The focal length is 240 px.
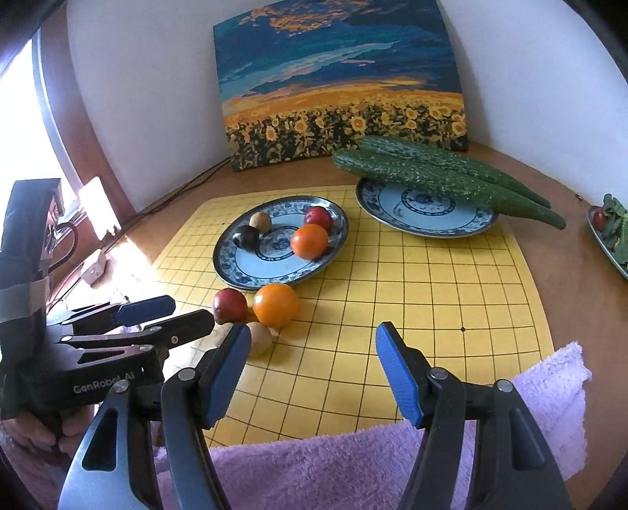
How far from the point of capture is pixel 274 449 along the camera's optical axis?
0.108m

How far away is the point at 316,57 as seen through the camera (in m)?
0.335

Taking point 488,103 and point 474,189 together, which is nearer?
point 474,189

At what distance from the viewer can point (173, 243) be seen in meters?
0.321

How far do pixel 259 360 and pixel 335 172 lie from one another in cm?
31.1

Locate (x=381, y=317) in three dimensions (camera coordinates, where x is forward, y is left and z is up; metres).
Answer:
(0.176, -0.051, -0.041)

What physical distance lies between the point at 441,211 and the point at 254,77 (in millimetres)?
432

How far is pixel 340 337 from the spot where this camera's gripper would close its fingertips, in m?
0.050

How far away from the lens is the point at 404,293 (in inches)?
7.34

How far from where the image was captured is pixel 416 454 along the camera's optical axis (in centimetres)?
9.3

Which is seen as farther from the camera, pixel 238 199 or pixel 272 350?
pixel 238 199

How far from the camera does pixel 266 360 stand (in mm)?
169

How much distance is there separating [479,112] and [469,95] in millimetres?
44

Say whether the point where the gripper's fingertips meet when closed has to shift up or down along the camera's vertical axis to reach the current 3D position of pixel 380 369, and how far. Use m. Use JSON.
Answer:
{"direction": "down", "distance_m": 0.035}

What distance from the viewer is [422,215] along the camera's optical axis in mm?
241

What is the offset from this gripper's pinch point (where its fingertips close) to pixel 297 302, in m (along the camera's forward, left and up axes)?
(0.052, 0.014, 0.007)

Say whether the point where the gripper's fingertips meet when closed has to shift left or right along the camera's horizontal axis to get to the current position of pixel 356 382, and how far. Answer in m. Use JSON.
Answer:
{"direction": "right", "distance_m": 0.027}

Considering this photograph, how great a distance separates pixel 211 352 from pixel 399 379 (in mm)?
75

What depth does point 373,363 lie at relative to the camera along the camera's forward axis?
15.2 centimetres

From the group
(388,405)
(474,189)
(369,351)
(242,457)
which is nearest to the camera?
(242,457)

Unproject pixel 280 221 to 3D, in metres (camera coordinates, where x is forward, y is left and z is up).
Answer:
(0.285, 0.041, 0.050)

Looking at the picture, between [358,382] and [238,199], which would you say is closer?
[358,382]

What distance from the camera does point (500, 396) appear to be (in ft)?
0.177

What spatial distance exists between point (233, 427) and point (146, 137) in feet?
1.987

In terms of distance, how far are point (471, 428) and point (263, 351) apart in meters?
0.150

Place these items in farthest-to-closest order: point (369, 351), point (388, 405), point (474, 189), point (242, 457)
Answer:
point (474, 189) → point (369, 351) → point (388, 405) → point (242, 457)

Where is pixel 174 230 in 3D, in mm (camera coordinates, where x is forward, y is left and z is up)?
(358, 238, 56)
